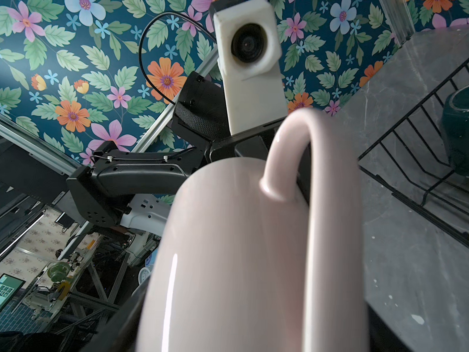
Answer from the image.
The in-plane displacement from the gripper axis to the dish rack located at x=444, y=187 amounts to 13 inches right and 3 inches down.
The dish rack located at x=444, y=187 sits 16 inches from the gripper's fingertips.
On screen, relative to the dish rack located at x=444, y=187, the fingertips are lower.
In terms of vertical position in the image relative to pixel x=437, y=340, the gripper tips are further up.
